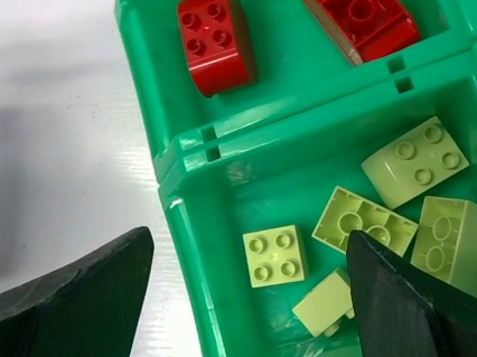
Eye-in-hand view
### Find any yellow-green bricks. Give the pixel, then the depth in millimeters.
<412, 160>, 231mm

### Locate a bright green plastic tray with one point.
<187, 160>

